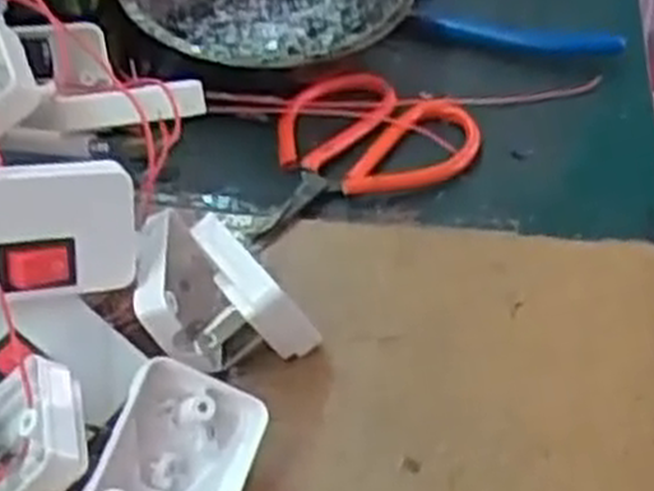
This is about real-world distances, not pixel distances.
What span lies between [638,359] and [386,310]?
0.298 feet

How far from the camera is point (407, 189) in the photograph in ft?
1.350

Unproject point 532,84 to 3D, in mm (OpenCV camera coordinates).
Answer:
(98, -78, 480)

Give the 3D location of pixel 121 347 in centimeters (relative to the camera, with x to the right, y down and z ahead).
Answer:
(-6.1, 3.2, 32.6)

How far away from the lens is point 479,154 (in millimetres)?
431

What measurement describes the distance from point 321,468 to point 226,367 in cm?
5.0

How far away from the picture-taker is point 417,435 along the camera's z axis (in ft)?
1.050

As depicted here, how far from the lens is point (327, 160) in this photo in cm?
42.8

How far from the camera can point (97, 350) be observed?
12.71 inches

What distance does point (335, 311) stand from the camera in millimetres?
362

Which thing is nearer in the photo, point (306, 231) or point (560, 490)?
point (560, 490)

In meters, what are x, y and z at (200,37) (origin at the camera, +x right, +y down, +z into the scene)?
(-0.056, -0.095, 0.489)

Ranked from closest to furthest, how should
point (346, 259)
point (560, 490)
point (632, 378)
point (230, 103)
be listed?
point (560, 490) → point (632, 378) → point (346, 259) → point (230, 103)

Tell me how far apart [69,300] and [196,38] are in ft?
0.670

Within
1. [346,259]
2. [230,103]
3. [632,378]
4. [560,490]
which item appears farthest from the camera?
[230,103]

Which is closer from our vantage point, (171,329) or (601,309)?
(171,329)

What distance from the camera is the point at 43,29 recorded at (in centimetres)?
37.1

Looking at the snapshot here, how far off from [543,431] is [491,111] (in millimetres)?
182

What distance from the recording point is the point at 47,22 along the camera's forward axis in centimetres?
37.1

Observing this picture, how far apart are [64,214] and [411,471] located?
12.6 cm

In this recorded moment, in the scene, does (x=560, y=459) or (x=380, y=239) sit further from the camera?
(x=380, y=239)

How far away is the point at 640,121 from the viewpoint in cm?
44.2

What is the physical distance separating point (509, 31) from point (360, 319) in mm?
204
